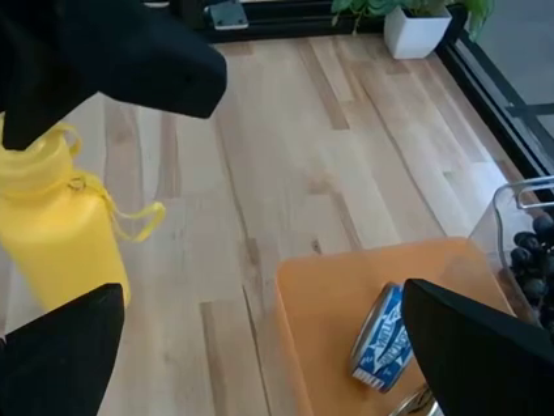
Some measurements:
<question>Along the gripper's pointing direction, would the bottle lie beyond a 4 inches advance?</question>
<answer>Yes.</answer>
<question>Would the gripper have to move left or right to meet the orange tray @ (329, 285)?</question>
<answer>Right.</answer>
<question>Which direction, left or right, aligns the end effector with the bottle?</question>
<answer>Left.</answer>
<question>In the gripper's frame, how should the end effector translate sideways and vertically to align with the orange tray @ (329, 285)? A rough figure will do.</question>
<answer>3 inches right, 5 inches down.</answer>
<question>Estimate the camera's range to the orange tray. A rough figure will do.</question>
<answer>Approx. 16 inches.</answer>
